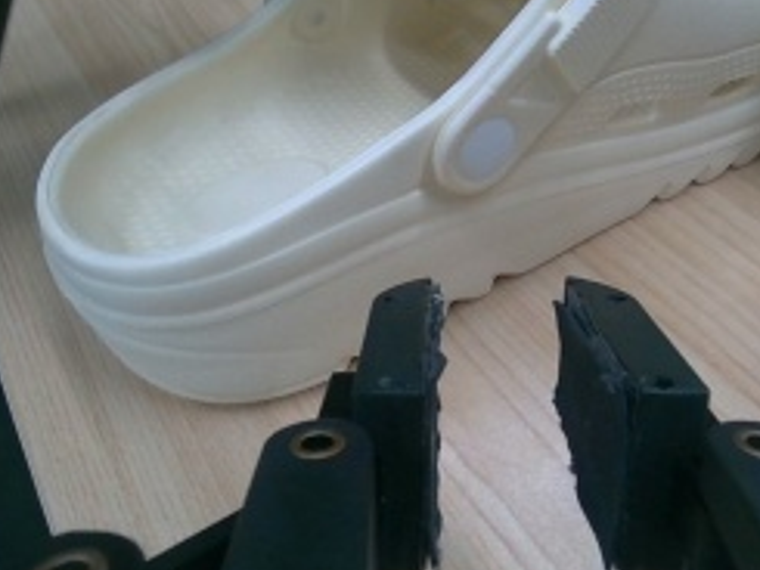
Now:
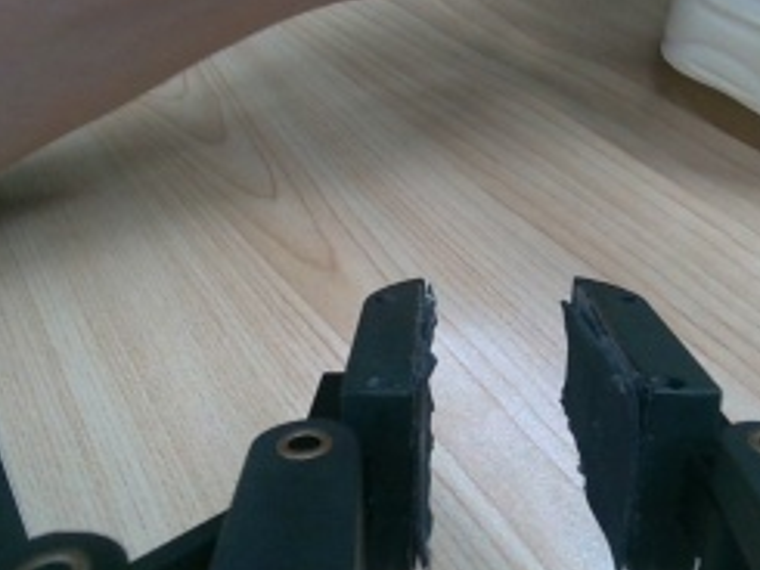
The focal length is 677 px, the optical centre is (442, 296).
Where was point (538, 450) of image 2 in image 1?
hidden
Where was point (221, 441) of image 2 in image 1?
hidden
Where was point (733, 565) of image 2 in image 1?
on the gripper
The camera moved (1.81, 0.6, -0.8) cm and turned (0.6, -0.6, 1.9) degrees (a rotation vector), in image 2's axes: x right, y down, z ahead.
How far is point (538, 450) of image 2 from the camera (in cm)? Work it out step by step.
Same point in image 1: hidden, so can't triangulate
Depth by eye ≈ 16.0 cm
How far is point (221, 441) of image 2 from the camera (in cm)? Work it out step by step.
Same point in image 1: hidden, so can't triangulate
Depth by eye ≈ 17.0 cm
